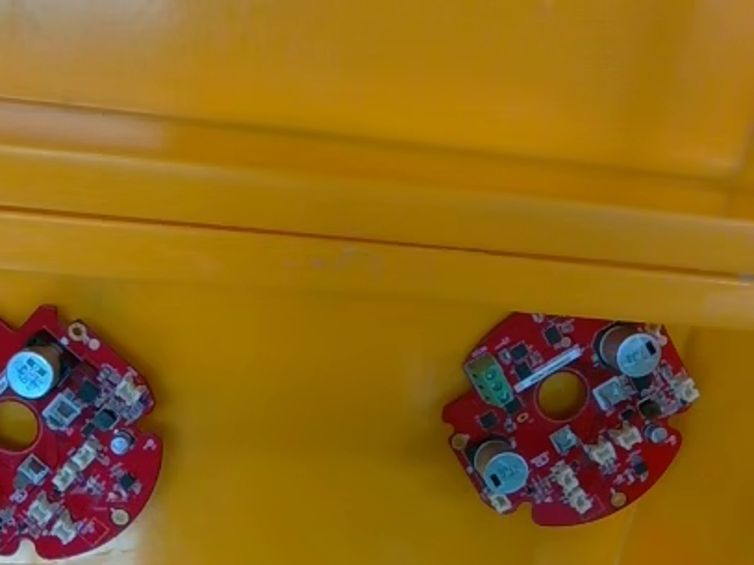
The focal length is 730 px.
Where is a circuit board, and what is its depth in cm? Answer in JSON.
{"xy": [619, 432], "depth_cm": 27.3}
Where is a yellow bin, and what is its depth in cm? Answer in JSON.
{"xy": [299, 99], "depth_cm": 23.4}
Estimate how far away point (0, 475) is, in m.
0.259
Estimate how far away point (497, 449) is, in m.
0.266
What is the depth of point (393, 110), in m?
0.239
